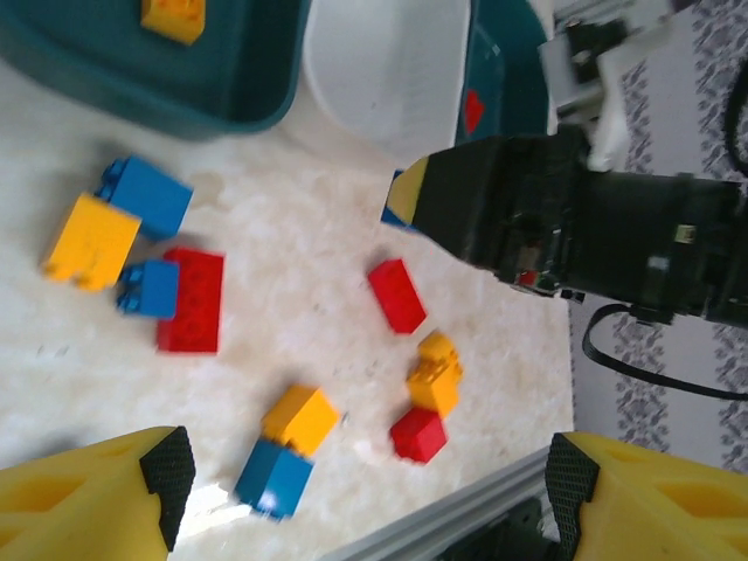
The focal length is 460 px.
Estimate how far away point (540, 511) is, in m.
0.60
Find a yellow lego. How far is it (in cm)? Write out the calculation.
Location: (89, 251)
Edges: (75, 279), (111, 207)
Span in the image = √((111 − 75)² + (279 − 207)²) = 80 px
Actual span ≈ 4.1 cm
Distance = focal length × actual span / span in the image = 460 × 4.1 / 80 = 23.6 cm
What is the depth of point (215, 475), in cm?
30.3
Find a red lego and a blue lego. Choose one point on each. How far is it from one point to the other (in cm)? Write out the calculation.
Red lego: at (191, 332), depth ≈ 27.5 cm
Blue lego: at (133, 186), depth ≈ 25.0 cm
Difference in the image plane ≈ 8.5 cm
Depth difference = 27.5 − 25.0 = 2.5 cm
Straight-line distance = √(difference in the image plane² + depth difference²) = √(8.5² + 2.5²) = 8.9 cm
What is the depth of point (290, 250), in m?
0.36
